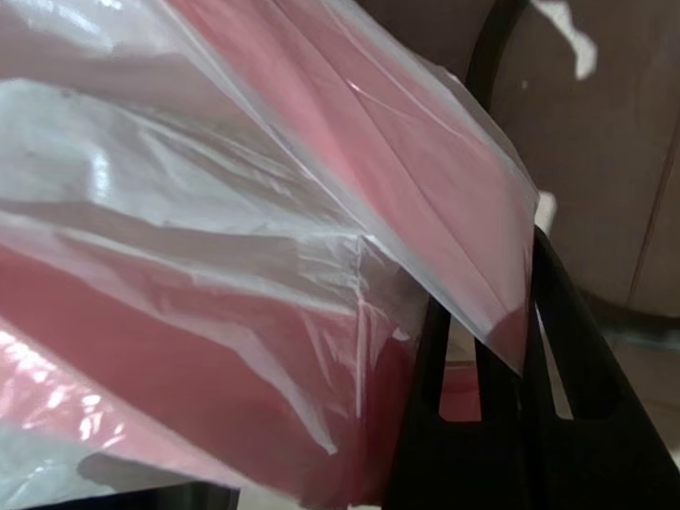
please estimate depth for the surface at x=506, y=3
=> 12.3 inches
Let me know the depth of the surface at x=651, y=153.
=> 12.4 inches
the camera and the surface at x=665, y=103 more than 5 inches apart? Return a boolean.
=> true
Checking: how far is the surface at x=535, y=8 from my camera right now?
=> 12.2 inches
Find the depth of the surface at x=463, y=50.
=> 13.0 inches
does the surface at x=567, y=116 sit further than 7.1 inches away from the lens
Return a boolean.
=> true
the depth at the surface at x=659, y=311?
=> 13.6 inches
